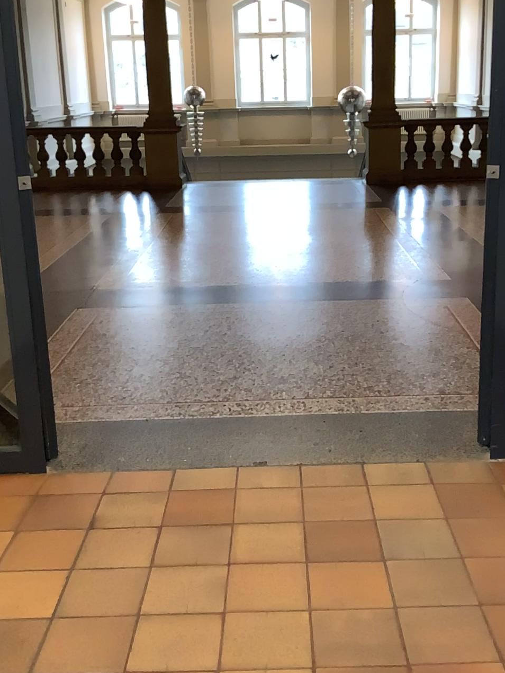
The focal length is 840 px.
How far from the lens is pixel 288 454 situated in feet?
11.6

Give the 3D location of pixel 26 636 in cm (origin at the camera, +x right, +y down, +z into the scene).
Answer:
(-63, 84, 247)

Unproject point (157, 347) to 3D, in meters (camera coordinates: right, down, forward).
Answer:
(-0.55, 0.06, 4.91)

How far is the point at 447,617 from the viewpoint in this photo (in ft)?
8.08

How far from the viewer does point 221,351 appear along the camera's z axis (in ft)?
15.8

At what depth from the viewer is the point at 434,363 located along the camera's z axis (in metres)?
4.54

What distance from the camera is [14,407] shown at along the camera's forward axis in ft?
11.1

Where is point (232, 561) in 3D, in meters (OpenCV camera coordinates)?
(-0.06, 0.73, 2.80)

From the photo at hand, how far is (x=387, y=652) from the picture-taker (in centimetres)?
233

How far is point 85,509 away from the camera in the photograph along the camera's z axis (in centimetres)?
315

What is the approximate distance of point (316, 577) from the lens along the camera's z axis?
8.81ft

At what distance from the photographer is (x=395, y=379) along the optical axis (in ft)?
14.2

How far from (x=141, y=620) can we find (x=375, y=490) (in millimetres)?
1079
